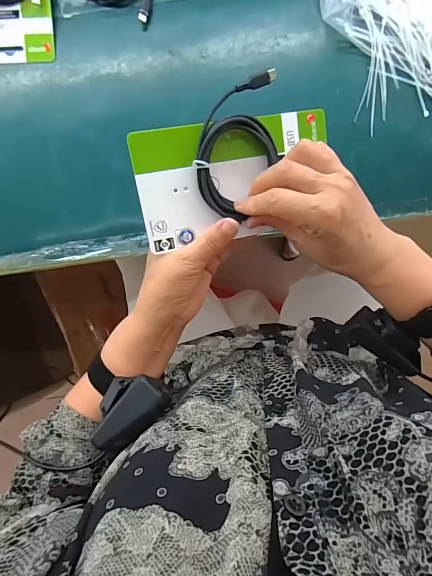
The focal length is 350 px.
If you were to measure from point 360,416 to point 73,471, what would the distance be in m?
0.24

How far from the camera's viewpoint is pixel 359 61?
380 mm

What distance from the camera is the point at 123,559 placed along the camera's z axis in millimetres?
172

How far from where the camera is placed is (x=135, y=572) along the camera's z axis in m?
0.17

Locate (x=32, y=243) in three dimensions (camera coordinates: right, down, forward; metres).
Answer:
(-0.206, -0.050, 0.393)

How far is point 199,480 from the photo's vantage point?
0.21 metres

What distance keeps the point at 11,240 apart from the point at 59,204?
72 mm

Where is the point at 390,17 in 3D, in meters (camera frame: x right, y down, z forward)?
(0.184, -0.285, 0.369)

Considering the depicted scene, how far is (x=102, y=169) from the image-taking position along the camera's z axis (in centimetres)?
39.1

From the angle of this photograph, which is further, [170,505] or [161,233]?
[161,233]

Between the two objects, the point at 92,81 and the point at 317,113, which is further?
the point at 92,81

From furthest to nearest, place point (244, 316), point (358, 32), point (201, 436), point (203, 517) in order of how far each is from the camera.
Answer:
1. point (244, 316)
2. point (358, 32)
3. point (201, 436)
4. point (203, 517)

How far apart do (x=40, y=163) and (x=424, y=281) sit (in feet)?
1.32

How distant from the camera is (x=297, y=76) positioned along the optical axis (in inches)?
15.22

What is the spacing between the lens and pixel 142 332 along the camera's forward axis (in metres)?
0.31

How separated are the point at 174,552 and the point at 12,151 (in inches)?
16.33

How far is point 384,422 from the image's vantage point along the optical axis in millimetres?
219

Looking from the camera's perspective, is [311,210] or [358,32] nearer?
[311,210]

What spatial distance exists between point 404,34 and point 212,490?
1.536 feet

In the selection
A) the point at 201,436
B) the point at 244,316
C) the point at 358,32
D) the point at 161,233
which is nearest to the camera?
the point at 201,436

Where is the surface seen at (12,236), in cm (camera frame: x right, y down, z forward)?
(-23.0, -5.8, 39.7)

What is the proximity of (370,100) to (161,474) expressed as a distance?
1.352ft

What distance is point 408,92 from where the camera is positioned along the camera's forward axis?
0.38m
